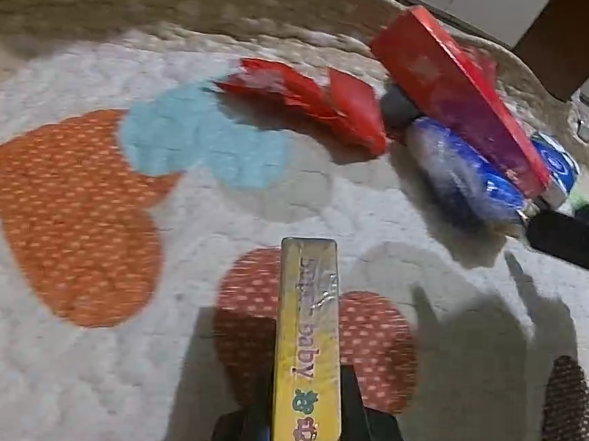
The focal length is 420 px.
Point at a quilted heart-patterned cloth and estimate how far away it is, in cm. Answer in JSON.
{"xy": [37, 362], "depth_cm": 12.9}
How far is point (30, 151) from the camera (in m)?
0.163
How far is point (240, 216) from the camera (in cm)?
18.2
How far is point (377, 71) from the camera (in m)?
0.279
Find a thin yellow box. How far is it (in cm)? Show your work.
Pixel: (307, 362)
Edges: (272, 392), (340, 394)
Apparent size = √((340 − 272)² + (394 − 392)²) = 68 px
Actual size ≈ 1.5 cm
Depth = focal length × actual size / apparent size = 420 × 1.5 / 68 = 9.3 cm
